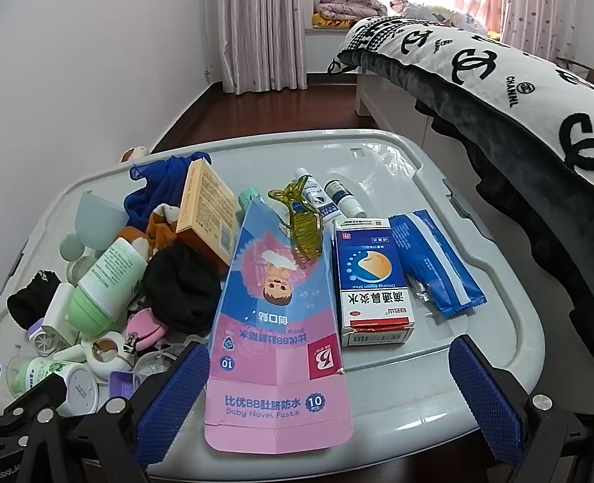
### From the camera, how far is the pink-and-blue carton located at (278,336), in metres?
0.197 metres

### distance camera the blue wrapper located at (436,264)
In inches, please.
9.4 inches

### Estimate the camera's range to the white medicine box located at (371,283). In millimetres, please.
216 millimetres

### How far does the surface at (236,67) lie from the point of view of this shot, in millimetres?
1753 millimetres

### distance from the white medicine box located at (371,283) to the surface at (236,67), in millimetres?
2030 millimetres

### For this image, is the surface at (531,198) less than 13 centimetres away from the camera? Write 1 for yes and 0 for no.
0

